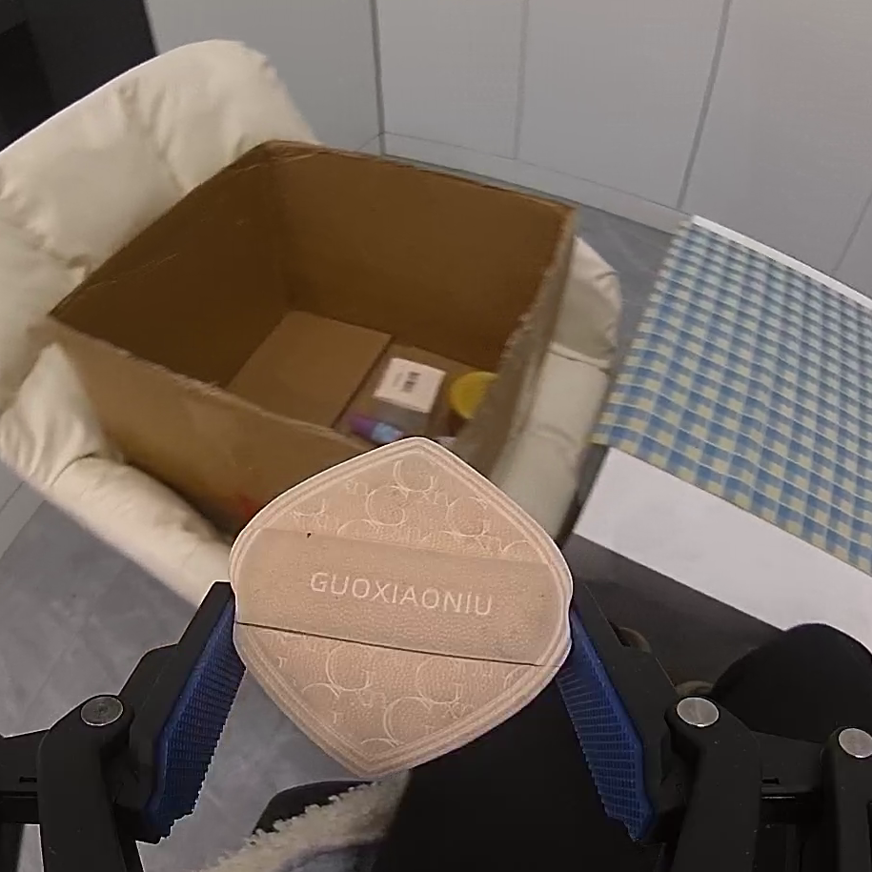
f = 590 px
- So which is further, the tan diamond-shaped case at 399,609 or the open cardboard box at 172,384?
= open cardboard box
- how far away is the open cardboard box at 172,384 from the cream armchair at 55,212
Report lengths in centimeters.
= 28.5
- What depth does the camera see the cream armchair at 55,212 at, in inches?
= 17.5
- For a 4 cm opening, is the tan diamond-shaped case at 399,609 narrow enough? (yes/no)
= no
